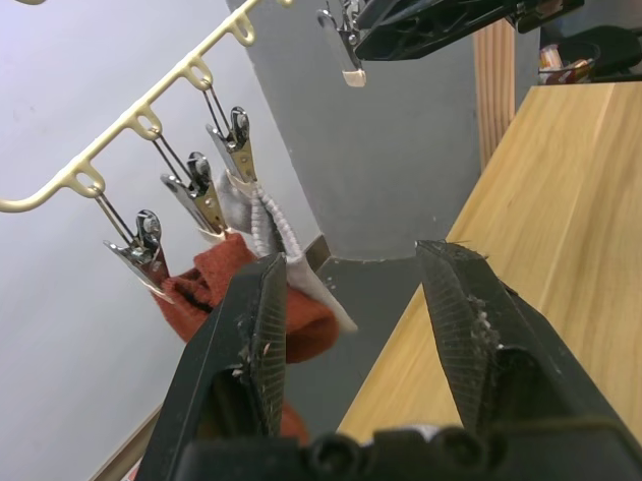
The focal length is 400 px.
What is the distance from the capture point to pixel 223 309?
0.243 feet

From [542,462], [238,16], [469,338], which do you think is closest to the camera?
[542,462]

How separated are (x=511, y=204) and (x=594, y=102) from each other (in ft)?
0.82

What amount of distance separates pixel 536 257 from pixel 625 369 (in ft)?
0.37

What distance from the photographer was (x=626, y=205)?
14.23 inches

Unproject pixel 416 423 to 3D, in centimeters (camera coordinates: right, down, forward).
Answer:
(6.8, 13.0, 28.1)

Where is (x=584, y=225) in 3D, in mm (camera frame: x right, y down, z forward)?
(241, -14, 359)

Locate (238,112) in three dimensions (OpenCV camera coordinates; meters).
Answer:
(-0.039, -0.061, 0.190)

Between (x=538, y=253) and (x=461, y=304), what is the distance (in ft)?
1.06

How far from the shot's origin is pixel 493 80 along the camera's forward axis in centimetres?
48.8

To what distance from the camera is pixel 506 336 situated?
0.215 ft

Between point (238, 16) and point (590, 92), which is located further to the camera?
point (590, 92)

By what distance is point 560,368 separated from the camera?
6.3cm

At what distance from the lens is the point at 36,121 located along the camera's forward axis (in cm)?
72.3

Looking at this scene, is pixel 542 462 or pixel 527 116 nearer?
pixel 542 462

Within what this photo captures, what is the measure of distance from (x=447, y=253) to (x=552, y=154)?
0.45 meters

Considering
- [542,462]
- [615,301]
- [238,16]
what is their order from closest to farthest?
[542,462], [238,16], [615,301]

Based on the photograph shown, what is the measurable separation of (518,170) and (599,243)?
0.438ft

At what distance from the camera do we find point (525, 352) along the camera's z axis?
64 millimetres

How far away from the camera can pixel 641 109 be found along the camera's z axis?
477mm

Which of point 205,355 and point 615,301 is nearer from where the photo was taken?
point 205,355

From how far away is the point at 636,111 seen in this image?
0.48 meters

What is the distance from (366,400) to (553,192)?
28.2 cm
